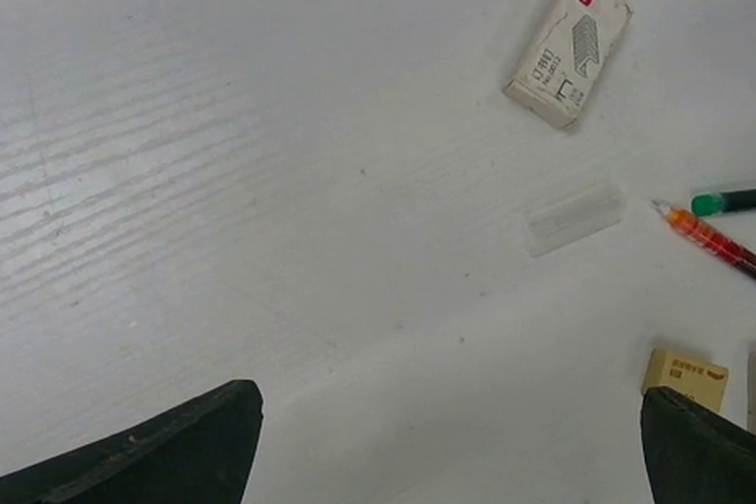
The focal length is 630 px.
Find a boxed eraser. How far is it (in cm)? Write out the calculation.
Location: (561, 65)
Opposite edges: (538, 31), (602, 66)
Size in pixels = sqrt((602 - 538)^2 + (66 - 31)^2) = 73 px
Real size ≈ 2.9 cm
Distance = focal length * real size / size in pixels = 630 * 2.9 / 73 = 25.0 cm
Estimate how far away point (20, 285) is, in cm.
20.7
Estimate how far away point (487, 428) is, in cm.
25.4
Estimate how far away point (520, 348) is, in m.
0.256
